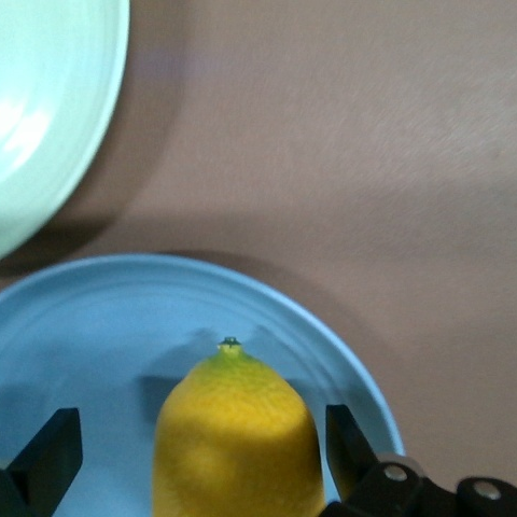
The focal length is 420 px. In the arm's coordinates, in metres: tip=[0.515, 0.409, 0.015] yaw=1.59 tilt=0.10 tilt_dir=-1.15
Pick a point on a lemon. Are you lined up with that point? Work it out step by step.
Lemon: at (236, 441)
Spot straight below the gripper: (204, 411)
Gap right in the image: about 0.015 m
Gap up in the image: about 0.012 m (as if seen from straight overhead; perspective puts the point's pixel below the landing spot)
Image right, in the arm's axes = (cos(yaw), sin(yaw)) = (cos(1.59), sin(1.59)) = (-0.019, 1.000)
Image up, in the arm's axes = (-sin(yaw), cos(yaw)) = (-1.000, -0.019)
Move = gap right * image right + gap up * image up = 0.015 * (-0.019, 1.000) + 0.012 * (-1.000, -0.019) = (-0.012, 0.015) m
New position = tip + move = (0.515, 0.409) + (-0.012, 0.015) = (0.503, 0.424) m
Length of the move = sqrt((-0.012)^2 + 0.015^2) = 0.019 m
Lined up (within 0.02 m)? 0.019 < 0.02, so yes
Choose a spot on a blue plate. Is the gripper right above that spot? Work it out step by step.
Blue plate: at (47, 355)
Spot straight below the gripper: (204, 411)
Gap right in the image: about -0.066 m
Gap up in the image: about 0.019 m
Image right, in the arm's axes = (cos(yaw), sin(yaw)) = (cos(1.59), sin(1.59)) = (-0.019, 1.000)
Image up, in the arm's axes = (-sin(yaw), cos(yaw)) = (-1.000, -0.019)
Move = gap right * image right + gap up * image up = -0.066 * (-0.019, 1.000) + 0.019 * (-1.000, -0.019) = (-0.018, -0.066) m
New position = tip + move = (0.515, 0.409) + (-0.018, -0.066) = (0.497, 0.343) m
Length of the move = sqrt((-0.018)^2 + (-0.066)^2) = 0.068 m
Lined up (within 0.02 m)? 0.068 >= 0.02, so no
